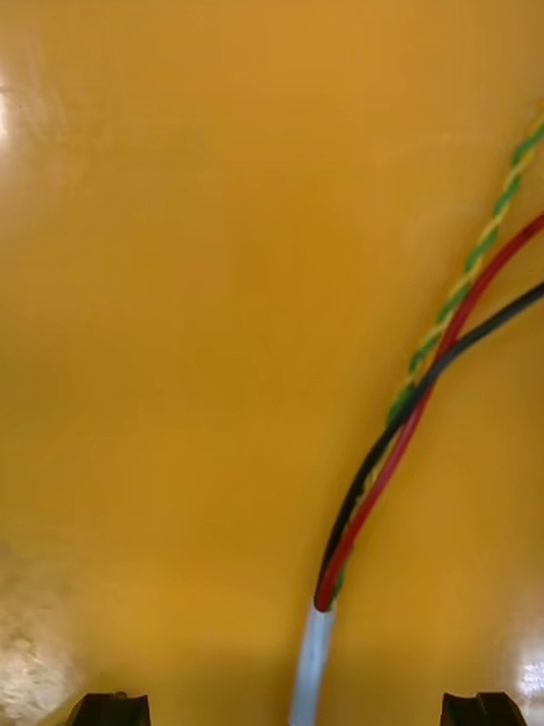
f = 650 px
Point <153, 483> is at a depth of 10.9 cm.
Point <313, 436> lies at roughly 10.6 cm from the camera.
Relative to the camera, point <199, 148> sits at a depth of 9.9 cm.
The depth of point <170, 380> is 10.5 cm.
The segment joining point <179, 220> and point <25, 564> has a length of 6.5 cm.
